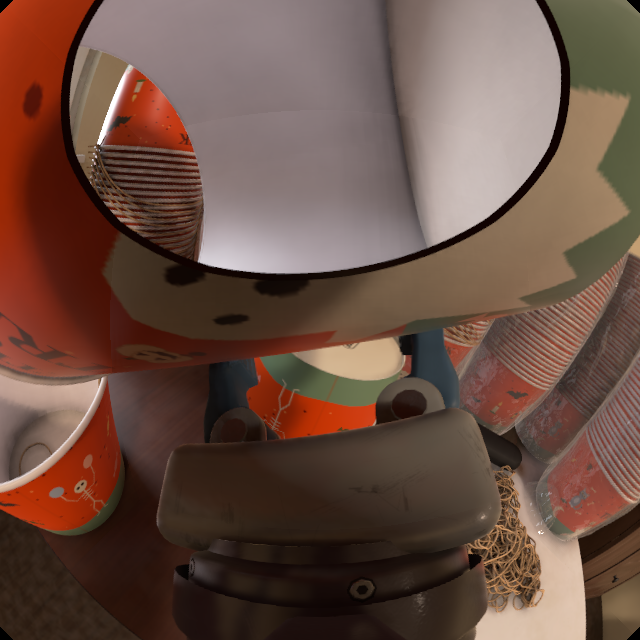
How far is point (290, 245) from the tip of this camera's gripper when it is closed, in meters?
0.032

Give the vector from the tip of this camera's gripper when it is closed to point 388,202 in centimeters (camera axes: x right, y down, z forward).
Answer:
(3.4, -4.7, -0.2)

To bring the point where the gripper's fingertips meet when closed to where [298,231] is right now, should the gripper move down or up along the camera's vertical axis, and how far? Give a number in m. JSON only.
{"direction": "up", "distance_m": 0.035}

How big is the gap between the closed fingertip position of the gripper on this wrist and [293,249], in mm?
28

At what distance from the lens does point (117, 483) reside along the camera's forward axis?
0.494ft

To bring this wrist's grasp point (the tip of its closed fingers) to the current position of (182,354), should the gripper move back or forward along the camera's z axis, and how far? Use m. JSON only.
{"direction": "back", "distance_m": 0.088}

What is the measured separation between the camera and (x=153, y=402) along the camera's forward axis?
0.867ft

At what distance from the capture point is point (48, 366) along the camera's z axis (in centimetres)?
3.8

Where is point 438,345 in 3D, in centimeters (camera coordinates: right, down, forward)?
(3.6, 0.8, 7.5)

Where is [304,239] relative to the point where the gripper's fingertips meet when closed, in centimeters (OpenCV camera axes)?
(-0.7, -2.9, 0.7)

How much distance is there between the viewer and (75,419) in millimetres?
187

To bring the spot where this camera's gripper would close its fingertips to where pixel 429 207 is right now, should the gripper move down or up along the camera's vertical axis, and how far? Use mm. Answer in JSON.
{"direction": "up", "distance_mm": 32}

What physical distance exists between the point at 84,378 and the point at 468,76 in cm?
14.1

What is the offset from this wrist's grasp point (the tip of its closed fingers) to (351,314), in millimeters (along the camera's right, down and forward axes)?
(4, 10, -97)

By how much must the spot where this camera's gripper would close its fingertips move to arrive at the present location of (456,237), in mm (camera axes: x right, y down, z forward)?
(10, 5, -106)

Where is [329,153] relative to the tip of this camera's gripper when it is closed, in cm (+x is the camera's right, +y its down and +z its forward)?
(0.6, -8.0, 0.4)

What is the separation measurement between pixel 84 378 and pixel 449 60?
145 millimetres

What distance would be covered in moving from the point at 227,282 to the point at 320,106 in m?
0.146

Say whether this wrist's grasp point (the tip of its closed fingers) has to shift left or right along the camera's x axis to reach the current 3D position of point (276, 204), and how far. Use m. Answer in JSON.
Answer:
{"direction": "left", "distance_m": 0.024}

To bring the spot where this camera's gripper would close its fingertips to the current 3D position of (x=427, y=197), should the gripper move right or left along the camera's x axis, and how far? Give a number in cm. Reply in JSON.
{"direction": "right", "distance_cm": 4.2}
